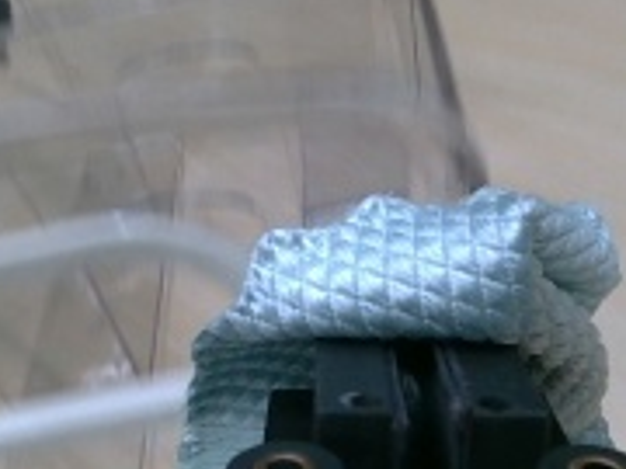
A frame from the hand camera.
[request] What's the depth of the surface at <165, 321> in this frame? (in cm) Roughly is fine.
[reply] 28 centimeters
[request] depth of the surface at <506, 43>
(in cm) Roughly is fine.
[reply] 38 centimeters
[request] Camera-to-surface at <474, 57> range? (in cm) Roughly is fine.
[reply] 37 centimeters
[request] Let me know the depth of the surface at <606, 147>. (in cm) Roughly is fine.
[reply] 31 centimeters
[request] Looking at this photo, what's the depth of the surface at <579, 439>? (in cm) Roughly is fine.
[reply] 10 centimeters
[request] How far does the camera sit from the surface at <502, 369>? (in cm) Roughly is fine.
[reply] 8 centimeters
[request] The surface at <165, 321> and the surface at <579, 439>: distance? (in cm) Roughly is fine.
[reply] 20 centimeters
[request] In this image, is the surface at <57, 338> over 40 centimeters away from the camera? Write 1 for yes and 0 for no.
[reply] 0
